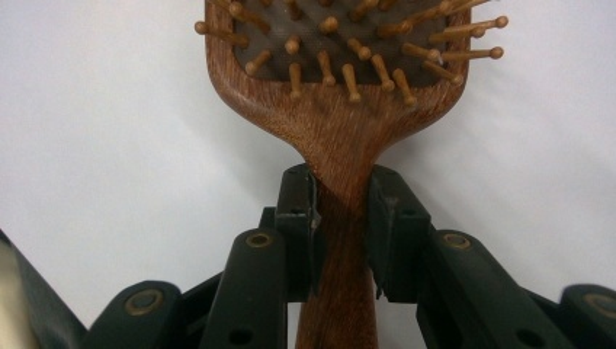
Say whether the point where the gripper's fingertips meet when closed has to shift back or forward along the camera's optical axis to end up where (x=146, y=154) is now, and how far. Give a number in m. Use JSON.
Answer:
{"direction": "forward", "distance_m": 0.020}

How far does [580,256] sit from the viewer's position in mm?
126

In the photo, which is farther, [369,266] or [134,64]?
[134,64]

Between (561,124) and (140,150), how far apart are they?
0.176 metres

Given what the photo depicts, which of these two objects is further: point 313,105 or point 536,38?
point 536,38

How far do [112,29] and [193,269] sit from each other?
0.359ft

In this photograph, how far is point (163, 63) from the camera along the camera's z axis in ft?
0.443

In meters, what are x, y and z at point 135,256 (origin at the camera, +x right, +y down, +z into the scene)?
(-0.071, 0.034, 0.130)

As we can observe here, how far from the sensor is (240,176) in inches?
5.16

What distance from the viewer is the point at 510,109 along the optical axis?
5.13 inches

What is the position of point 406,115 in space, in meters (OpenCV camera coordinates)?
(0.027, -0.016, 0.087)

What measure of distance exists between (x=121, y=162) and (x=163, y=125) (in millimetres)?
23

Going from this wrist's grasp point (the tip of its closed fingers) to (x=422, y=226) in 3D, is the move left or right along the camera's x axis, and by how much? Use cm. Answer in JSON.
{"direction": "right", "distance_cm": 1.7}

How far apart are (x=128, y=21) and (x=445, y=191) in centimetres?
15.4

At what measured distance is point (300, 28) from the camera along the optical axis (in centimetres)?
8.2

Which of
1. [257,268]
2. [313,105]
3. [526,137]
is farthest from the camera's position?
[526,137]

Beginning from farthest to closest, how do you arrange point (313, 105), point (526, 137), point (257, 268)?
point (526, 137) > point (313, 105) > point (257, 268)

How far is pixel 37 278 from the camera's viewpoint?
0.133 metres

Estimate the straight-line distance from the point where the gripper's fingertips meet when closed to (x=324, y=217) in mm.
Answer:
26

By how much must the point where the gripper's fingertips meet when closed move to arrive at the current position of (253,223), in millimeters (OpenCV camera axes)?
(-31, 11, 18)

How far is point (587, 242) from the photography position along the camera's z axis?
0.126 m

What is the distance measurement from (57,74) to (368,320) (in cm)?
15.8

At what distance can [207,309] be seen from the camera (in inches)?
2.65

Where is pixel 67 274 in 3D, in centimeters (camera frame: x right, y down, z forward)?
(-10.0, 4.1, 13.0)

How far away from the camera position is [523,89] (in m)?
0.131

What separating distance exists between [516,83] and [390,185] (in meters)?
0.091
